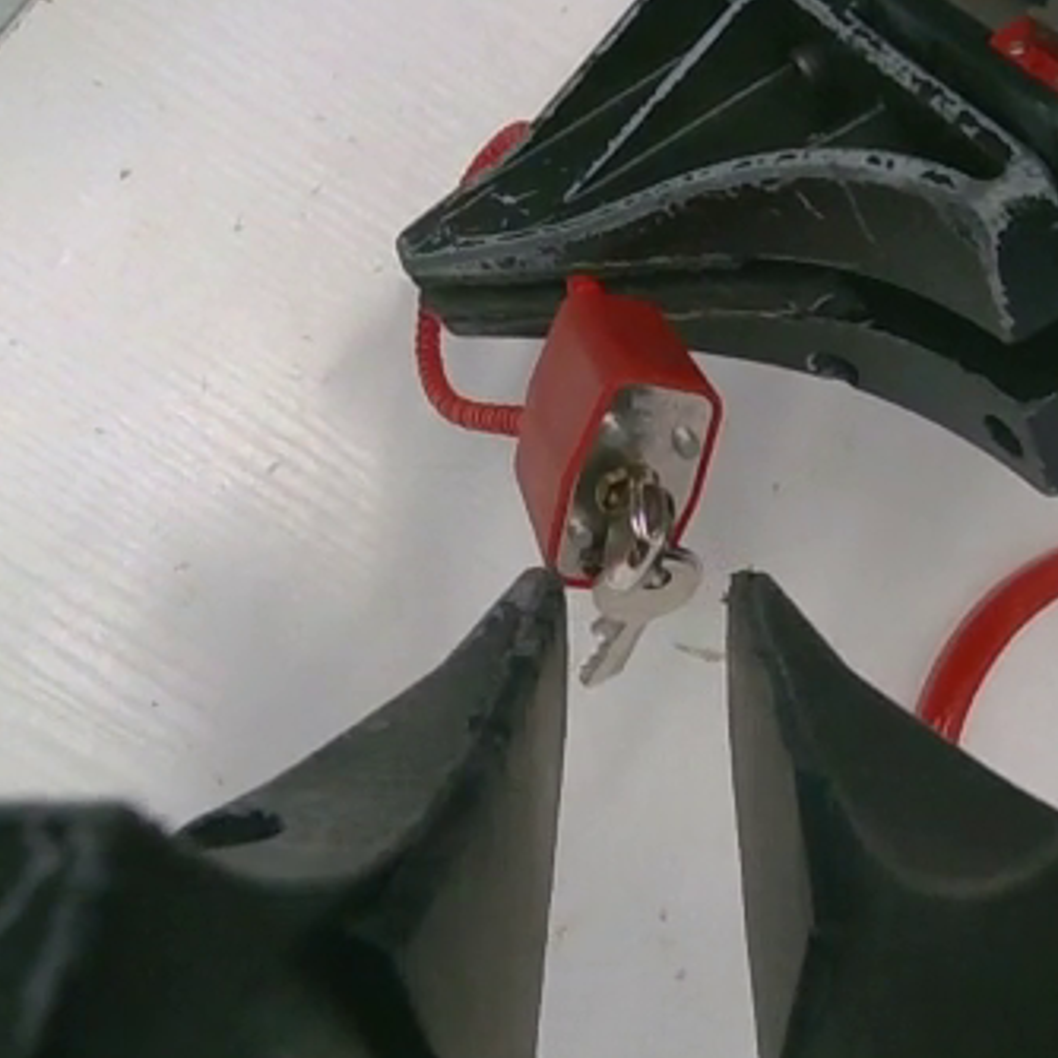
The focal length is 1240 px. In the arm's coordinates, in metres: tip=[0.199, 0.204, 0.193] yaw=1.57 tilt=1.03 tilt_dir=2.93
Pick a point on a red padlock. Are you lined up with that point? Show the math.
Red padlock: at (616, 400)
Where the gripper would land if it went straight down: (610, 600)
Error right in the picture ~ -0.002 m
Error up in the picture ~ 0.026 m
Picture right, in the arm's axes = (cos(yaw), sin(yaw)) = (cos(1.57), sin(1.57)) = (0.001, 1.000)
Picture up, in the arm's axes = (-sin(yaw), cos(yaw)) = (-1.000, 0.001)
Move = error right * picture right + error up * picture up = -0.002 * (0.001, 1.000) + 0.026 * (-1.000, 0.001) = (-0.026, -0.002) m
New position = tip + move = (0.199, 0.204) + (-0.026, -0.002) = (0.173, 0.202) m
Distance to move = sqrt((-0.026)**2 + (-0.002)**2) = 0.026 m
Lined up (within 0.02 m)? 0.026 >= 0.02, so no
